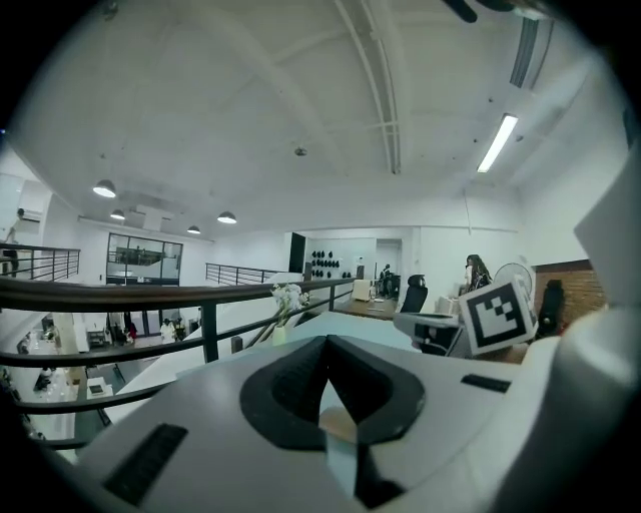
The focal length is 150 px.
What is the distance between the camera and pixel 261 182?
4.216m

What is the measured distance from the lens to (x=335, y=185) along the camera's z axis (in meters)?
3.706

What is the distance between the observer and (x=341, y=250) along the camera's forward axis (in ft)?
19.002

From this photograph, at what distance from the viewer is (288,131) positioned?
240.8 centimetres

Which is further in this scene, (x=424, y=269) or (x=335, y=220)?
(x=335, y=220)

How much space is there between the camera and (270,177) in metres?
3.997

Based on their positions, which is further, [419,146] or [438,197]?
[438,197]

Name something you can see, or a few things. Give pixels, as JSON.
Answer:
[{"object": "block", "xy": [338, 428]}]

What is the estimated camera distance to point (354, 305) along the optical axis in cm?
193.5

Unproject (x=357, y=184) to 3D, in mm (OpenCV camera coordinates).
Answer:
(864, -1795, 3470)

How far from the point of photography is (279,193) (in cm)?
442.0

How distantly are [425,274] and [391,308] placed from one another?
1.680 meters

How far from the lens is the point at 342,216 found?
360.8cm

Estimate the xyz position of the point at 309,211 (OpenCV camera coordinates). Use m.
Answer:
(-0.326, -1.240, 3.999)

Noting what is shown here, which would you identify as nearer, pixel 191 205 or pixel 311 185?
pixel 311 185

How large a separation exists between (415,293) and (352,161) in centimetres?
311.3

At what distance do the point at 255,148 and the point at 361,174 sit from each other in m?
2.566

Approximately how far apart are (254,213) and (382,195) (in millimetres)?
4060
